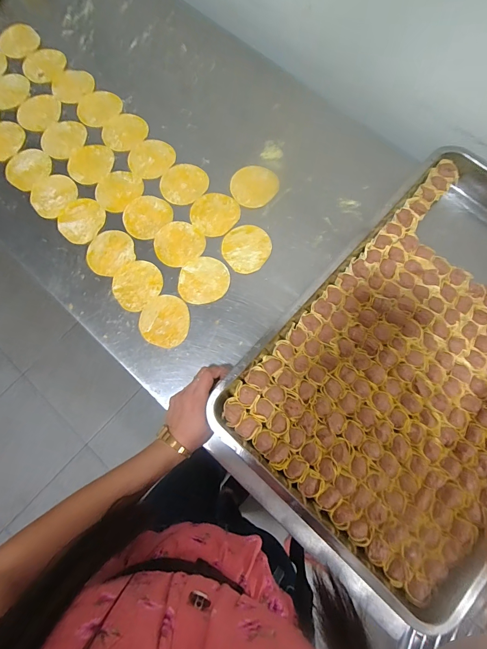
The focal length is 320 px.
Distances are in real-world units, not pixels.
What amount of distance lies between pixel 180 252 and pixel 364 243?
0.971 ft

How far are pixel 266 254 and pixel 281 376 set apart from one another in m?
0.205

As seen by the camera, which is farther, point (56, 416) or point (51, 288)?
point (56, 416)

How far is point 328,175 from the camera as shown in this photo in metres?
0.576

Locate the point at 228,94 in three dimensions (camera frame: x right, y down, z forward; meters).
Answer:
(-0.028, -0.440, 0.615)

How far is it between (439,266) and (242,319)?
31.2cm

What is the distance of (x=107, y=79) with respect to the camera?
0.621 m

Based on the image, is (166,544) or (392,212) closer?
(166,544)

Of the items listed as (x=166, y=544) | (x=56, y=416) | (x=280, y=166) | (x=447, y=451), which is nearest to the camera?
(x=166, y=544)

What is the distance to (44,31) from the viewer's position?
63.6 centimetres

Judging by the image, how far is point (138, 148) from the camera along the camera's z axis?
588mm

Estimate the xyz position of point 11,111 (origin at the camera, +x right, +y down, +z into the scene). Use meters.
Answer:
(-0.433, -0.398, 0.601)

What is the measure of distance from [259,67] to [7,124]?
483 mm

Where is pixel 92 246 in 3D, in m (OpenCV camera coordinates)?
(-0.257, -0.133, 0.547)

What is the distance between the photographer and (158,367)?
50.0cm

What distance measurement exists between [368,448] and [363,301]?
0.684 ft

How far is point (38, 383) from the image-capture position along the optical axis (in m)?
1.295

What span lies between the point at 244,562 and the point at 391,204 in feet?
1.714

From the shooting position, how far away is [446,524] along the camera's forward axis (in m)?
0.410

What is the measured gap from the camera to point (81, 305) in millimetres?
527

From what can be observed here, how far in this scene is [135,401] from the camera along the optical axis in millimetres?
1256

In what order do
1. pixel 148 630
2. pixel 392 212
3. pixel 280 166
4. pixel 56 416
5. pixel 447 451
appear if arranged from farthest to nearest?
pixel 56 416 → pixel 280 166 → pixel 392 212 → pixel 447 451 → pixel 148 630
